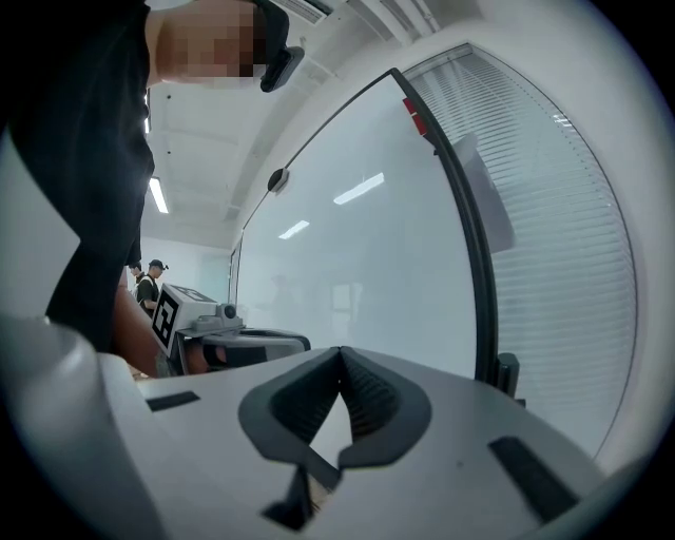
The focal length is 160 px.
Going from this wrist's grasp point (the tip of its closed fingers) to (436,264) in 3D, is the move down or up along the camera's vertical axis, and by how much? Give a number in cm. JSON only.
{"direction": "up", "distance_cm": 5.8}

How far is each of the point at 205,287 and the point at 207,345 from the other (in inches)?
184.39

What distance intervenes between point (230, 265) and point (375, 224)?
4.50m

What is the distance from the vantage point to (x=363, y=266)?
0.25 meters

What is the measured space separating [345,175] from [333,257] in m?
0.18

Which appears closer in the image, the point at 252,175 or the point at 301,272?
the point at 301,272

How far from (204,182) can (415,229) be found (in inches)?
158.04

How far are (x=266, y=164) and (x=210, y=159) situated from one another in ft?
3.50

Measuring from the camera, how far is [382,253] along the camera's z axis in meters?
0.22

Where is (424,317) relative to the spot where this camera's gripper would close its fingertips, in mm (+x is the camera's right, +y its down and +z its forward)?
(106, 4, 62)

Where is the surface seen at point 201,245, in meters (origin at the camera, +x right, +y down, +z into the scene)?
(-3.655, -0.631, 3.445)

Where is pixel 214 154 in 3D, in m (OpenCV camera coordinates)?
(-2.106, -1.933, 1.927)

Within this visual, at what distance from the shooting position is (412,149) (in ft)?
0.64

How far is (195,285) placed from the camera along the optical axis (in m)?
3.29

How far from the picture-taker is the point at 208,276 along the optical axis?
3446 millimetres

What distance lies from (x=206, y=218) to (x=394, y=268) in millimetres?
5110

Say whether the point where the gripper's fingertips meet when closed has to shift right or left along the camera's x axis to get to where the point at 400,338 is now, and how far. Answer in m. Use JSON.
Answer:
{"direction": "right", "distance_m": 0.085}

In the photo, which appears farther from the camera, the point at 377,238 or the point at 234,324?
the point at 377,238

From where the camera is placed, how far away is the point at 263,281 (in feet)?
1.93

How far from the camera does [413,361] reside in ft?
0.55

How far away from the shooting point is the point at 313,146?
431mm

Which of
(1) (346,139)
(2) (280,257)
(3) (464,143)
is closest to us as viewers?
(3) (464,143)

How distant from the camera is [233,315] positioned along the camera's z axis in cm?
18.3

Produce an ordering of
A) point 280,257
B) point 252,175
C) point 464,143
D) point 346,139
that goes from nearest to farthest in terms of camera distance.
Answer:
point 464,143 < point 346,139 < point 280,257 < point 252,175

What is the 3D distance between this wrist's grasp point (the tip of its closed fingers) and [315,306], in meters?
0.22

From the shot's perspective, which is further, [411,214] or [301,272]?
[301,272]

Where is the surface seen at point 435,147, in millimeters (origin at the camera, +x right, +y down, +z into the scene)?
(129, -165, 165)
